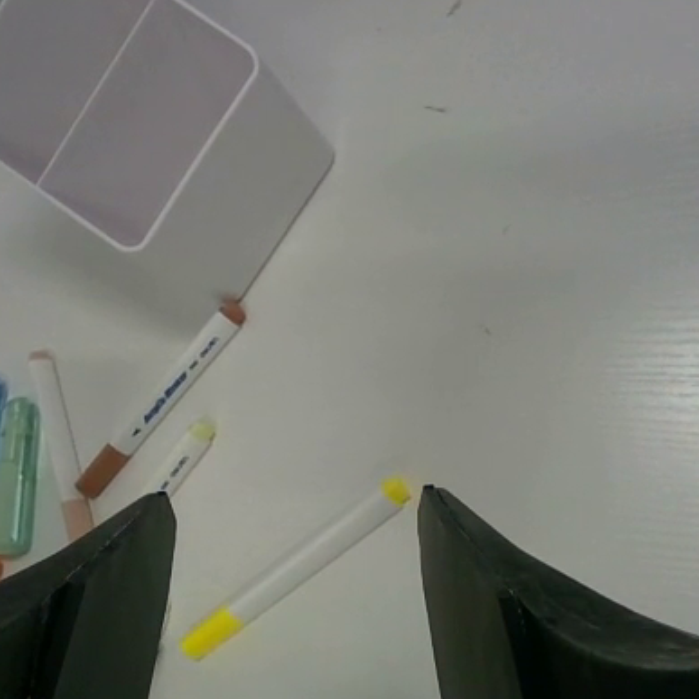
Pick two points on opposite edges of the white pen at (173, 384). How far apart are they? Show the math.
True size: about 12.3 cm
Edges: (83, 493), (239, 306)
Apparent size = sqrt((239 - 83)^2 + (493 - 306)^2) = 244 px
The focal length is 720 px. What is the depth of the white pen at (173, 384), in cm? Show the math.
Depth = focal length * true size / apparent size = 720 * 12.3 / 244 = 36.3 cm
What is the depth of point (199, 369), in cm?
34.2
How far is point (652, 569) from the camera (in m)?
0.238
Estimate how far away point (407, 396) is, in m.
0.293
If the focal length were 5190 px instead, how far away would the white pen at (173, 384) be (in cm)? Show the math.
Depth = focal length * true size / apparent size = 5190 * 12.3 / 244 = 261.6 cm
